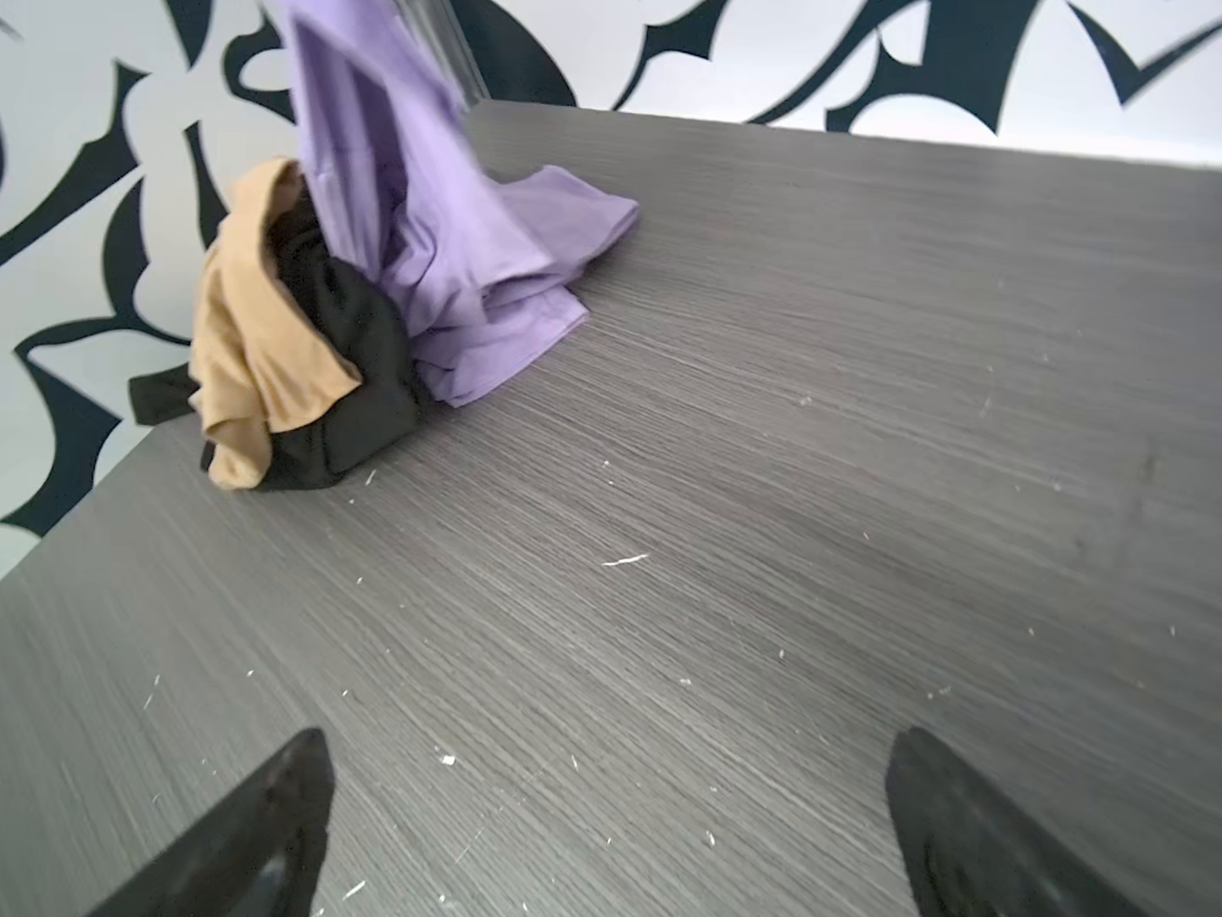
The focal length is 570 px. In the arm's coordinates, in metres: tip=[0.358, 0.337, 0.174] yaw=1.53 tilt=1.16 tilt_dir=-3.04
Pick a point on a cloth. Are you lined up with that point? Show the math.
Cloth: pixel (402, 207)
Going straight down, the gripper lands at: (741, 843)
Error right in the image ≈ -0.151 m
Error up in the image ≈ 0.304 m
Image right, in the arm's axes = (cos(yaw), sin(yaw)) = (cos(1.53), sin(1.53)) = (0.041, 0.999)
Image up, in the arm's axes = (-sin(yaw), cos(yaw)) = (-0.999, 0.041)
Move = error right × image right + error up × image up = -0.151 × (0.041, 0.999) + 0.304 × (-0.999, 0.041) = (-0.310, -0.138) m
Goal = tip + move = (0.358, 0.337) + (-0.310, -0.138) = (0.048, 0.199) m
Distance to move = √((-0.310)² + (-0.138)²) = 0.339 m
Lined up (within 0.02 m)? 0.339 ≥ 0.02, so no
